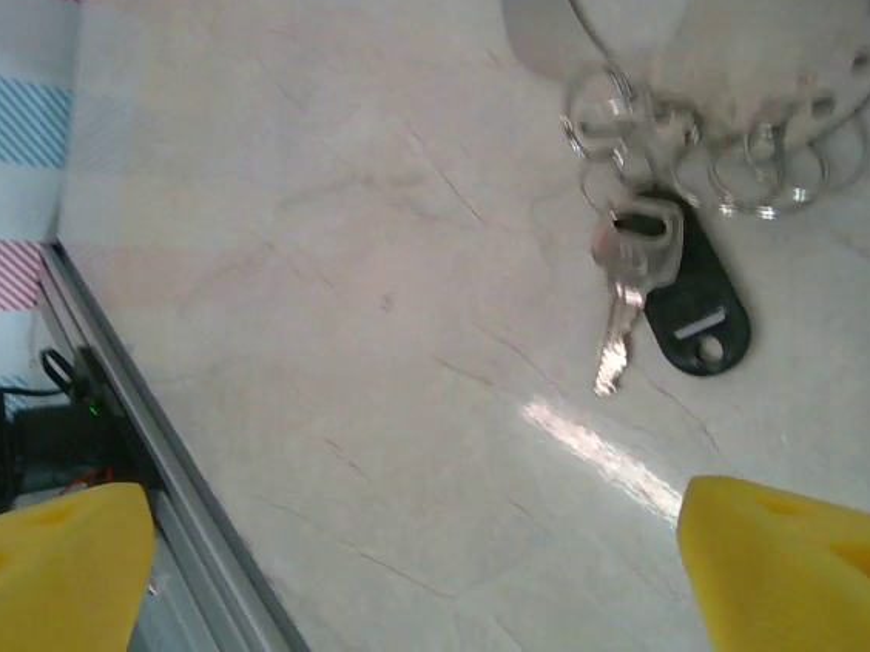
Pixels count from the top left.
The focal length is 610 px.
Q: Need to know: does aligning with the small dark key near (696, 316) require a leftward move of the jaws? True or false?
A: False.
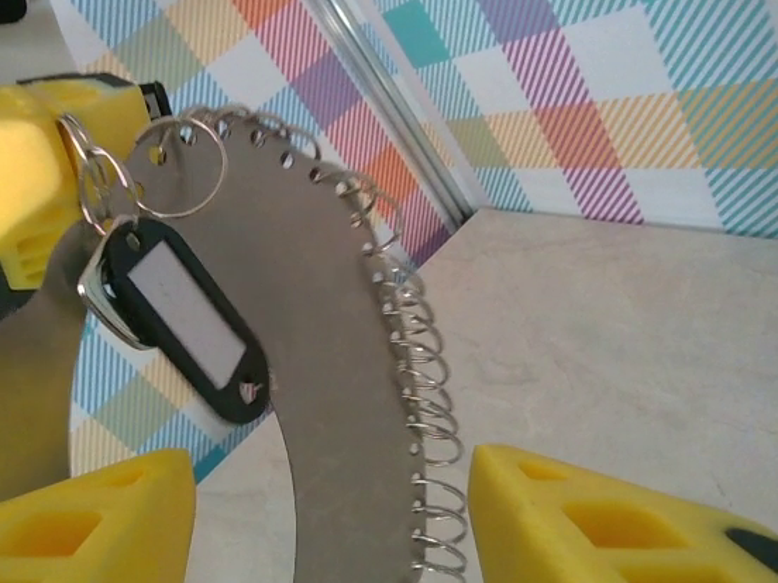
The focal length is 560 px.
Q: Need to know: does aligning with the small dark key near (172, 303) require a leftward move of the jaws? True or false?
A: True.
